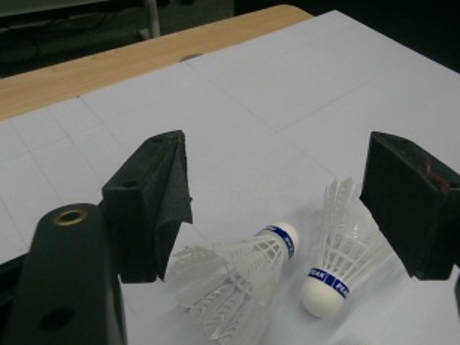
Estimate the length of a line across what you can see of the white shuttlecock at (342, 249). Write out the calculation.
Physical size ≈ 3.8 cm
Edge pixels: (320, 244), (381, 259)
Apparent size = sqrt((381 - 320)^2 + (259 - 244)^2) = 63 px
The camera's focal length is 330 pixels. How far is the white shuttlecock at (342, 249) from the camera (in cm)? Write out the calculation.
Depth = focal length * physical size / apparent size = 330 * 3.8 / 63 = 19.9 cm
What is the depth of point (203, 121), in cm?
30.4
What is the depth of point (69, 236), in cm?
6.6
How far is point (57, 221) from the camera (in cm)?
7.1
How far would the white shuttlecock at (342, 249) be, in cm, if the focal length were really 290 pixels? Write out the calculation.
Depth = focal length * physical size / apparent size = 290 * 3.8 / 63 = 17.5 cm
